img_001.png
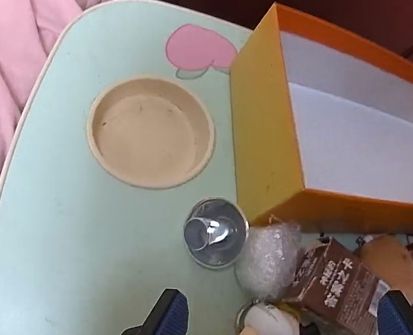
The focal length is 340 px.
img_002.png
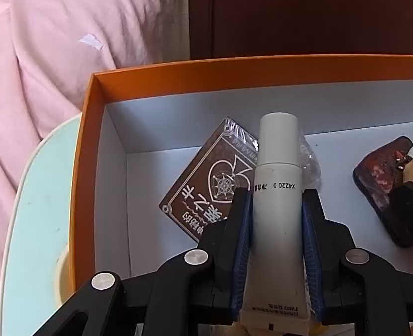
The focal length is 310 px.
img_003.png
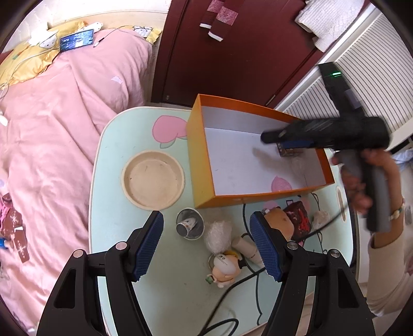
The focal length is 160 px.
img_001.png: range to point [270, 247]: 17.7 cm
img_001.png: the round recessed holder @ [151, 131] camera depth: 21.5 cm
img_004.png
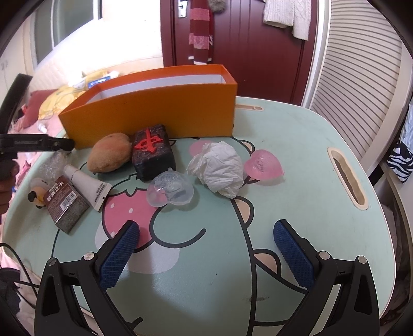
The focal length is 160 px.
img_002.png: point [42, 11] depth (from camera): 38.7 cm
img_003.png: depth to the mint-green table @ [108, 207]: 15.7 cm
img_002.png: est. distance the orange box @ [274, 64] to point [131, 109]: 7.1 cm
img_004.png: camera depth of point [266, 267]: 9.6 cm
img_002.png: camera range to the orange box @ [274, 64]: 12.8 cm
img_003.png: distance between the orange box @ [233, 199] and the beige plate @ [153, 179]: 10.4 cm
